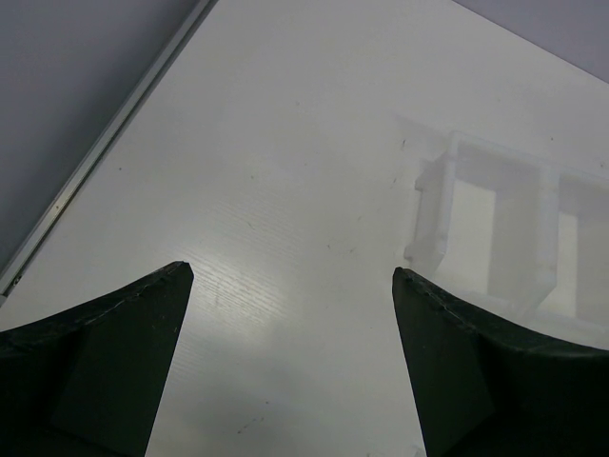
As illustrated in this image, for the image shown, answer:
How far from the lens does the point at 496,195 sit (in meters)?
0.47

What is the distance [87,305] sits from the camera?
98 mm

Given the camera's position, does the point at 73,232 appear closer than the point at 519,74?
Yes

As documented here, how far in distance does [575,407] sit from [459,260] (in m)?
0.41

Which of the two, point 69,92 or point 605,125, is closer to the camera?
point 69,92

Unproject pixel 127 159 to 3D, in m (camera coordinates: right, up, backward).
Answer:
(-0.192, 0.079, -0.405)

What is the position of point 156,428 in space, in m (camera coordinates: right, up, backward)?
(-0.138, -0.184, -0.346)

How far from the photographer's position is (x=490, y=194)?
1.550ft

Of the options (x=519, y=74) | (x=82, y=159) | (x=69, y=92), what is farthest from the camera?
(x=519, y=74)

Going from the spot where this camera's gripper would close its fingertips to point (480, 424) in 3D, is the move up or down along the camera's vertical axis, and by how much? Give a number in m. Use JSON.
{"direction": "down", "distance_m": 0.022}

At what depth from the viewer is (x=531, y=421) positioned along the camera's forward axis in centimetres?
6.1

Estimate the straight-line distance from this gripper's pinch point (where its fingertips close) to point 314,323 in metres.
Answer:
0.26

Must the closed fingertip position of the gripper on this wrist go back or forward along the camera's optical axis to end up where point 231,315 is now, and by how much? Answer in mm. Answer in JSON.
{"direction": "forward", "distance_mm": 233}

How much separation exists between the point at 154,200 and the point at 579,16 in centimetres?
60.8

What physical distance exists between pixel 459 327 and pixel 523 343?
0.01 m

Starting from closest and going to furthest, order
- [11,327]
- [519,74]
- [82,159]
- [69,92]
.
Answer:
1. [11,327]
2. [69,92]
3. [82,159]
4. [519,74]

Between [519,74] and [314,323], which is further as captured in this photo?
[519,74]

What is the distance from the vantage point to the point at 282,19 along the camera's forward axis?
487 mm

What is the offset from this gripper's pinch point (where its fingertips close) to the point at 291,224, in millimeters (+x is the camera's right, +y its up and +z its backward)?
(-8, 25, -268)

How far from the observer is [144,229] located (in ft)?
1.27

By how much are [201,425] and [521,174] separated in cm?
43.3

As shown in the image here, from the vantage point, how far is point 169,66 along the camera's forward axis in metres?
0.44

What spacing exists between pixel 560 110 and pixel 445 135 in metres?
0.20

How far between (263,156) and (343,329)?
0.21 meters

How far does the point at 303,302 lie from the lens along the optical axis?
1.306ft

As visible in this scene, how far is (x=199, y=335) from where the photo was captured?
0.37 m

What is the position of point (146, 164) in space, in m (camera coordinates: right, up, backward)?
(-0.173, 0.074, -0.407)
